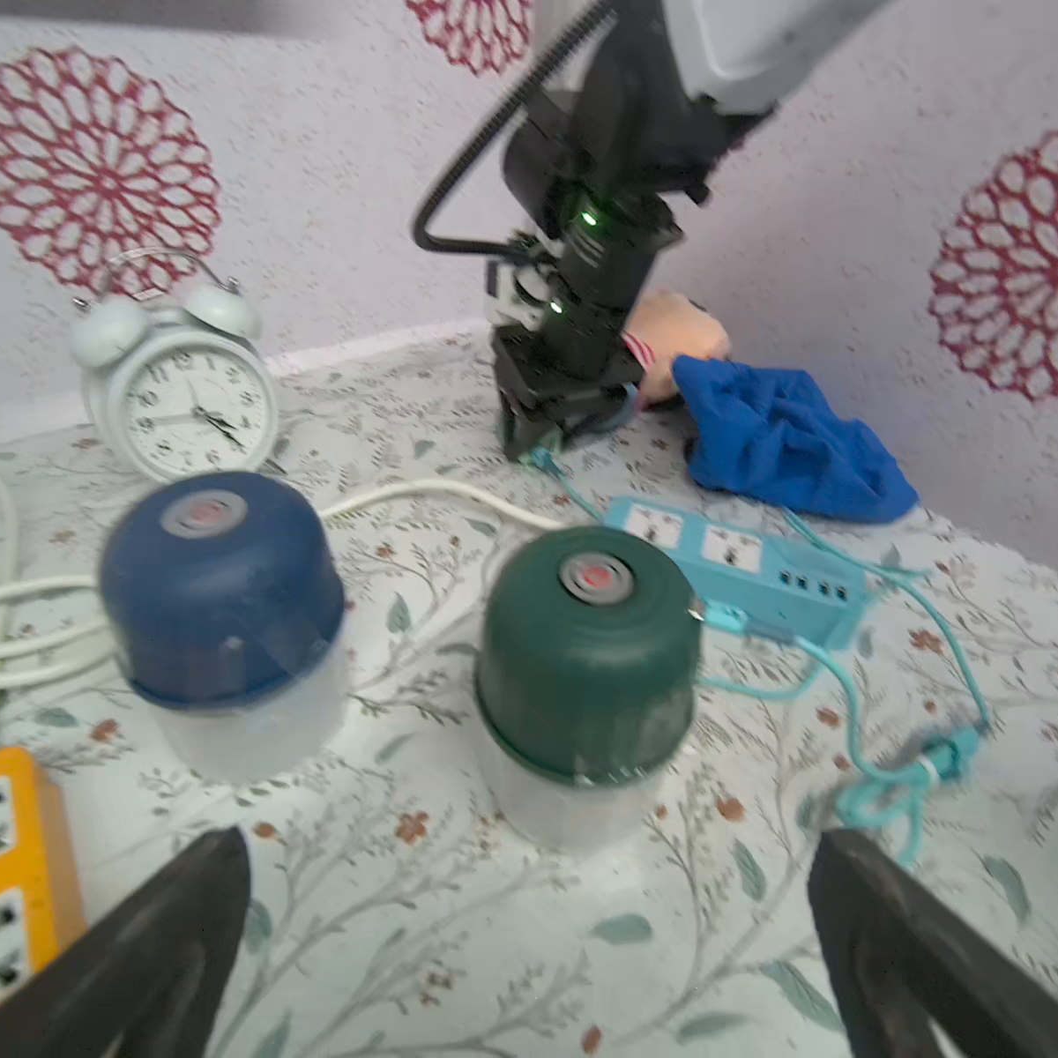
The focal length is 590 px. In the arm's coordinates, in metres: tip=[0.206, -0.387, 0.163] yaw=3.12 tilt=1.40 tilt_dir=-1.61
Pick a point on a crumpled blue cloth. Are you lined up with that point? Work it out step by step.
Crumpled blue cloth: at (781, 440)
Where the gripper would land, going straight down: below the image
Offset right in the image ≈ 0.188 m
Offset up in the image ≈ 0.344 m
Image right, in the arm's axes = (cos(yaw), sin(yaw)) = (cos(3.12), sin(3.12)) = (-1.000, 0.022)
Image up, in the arm's axes = (-sin(yaw), cos(yaw)) = (-0.022, -1.000)
Move = offset right · image right + offset up · image up = 0.188 · (-1.000, 0.022) + 0.344 · (-0.022, -1.000) = (-0.196, -0.340) m
Goal = tip + move = (0.206, -0.387) + (-0.196, -0.340) = (0.010, -0.727) m
Distance to move = √((-0.196)² + (-0.340)²) = 0.392 m
Lined up (within 0.02 m)? 0.392 ≥ 0.02, so no
